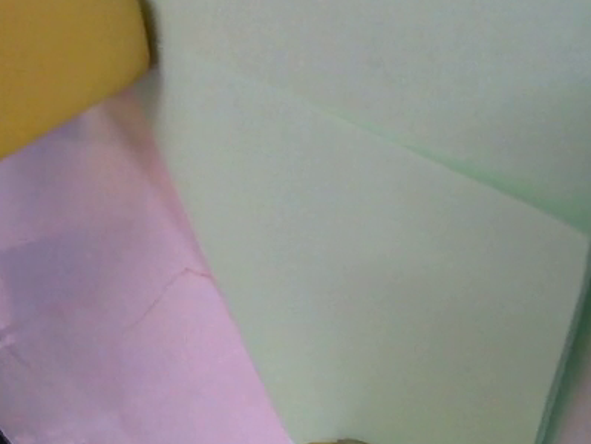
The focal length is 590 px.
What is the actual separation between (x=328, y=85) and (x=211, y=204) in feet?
0.119

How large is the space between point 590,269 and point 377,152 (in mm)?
29

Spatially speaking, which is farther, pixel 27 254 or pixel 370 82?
pixel 27 254

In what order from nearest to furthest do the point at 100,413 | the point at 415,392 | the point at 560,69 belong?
the point at 560,69, the point at 415,392, the point at 100,413

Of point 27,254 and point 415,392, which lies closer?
point 415,392

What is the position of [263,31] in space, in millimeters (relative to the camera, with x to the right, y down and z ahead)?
(-4, -26, 83)

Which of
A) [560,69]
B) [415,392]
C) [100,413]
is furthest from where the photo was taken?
[100,413]

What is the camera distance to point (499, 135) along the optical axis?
60mm

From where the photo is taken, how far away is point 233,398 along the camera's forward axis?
0.114 m

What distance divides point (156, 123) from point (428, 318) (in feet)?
0.211

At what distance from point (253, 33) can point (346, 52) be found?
0.060 feet

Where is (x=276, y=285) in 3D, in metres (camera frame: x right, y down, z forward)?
(-0.003, 0.010, 0.095)

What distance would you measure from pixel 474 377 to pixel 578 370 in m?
0.013

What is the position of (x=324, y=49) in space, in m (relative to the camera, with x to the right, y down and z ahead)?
(0.004, -0.022, 0.075)

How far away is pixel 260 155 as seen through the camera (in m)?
0.090

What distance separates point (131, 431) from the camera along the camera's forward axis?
0.161 metres

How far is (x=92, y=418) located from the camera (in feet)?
0.600

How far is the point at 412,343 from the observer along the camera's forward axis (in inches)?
2.96

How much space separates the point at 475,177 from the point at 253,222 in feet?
0.139

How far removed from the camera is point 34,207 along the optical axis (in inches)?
6.77

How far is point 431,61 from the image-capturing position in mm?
64

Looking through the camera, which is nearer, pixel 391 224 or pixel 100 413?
pixel 391 224

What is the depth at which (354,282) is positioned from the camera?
0.265 feet
